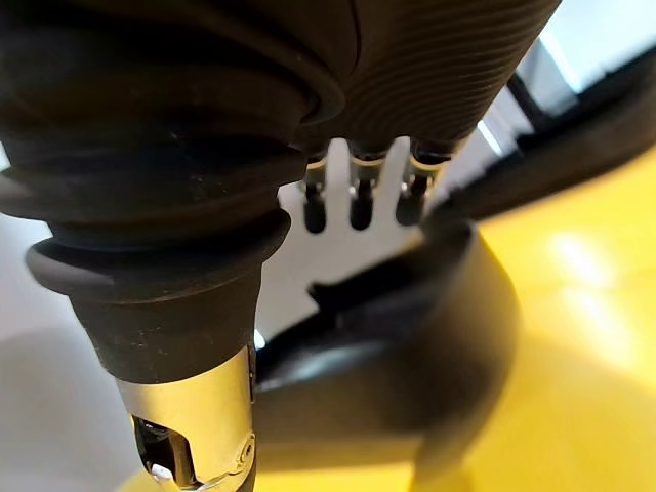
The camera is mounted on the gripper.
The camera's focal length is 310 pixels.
Looking at the spot at (494, 86) and the spot at (593, 227), the camera sits closer to the spot at (494, 86).
Along the camera's viewing axis, the spot at (237, 400) is 0.086 meters out.
In this image, the depth of the spot at (474, 309) is roughly 0.136 meters.
